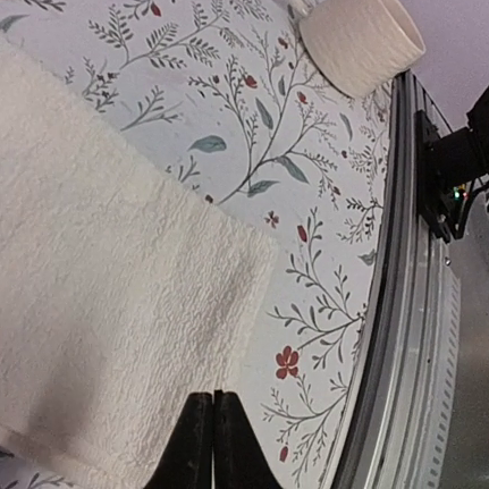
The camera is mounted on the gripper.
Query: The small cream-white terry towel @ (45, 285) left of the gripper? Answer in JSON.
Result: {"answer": true}
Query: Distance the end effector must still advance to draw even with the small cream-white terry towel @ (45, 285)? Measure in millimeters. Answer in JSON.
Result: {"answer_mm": 41}
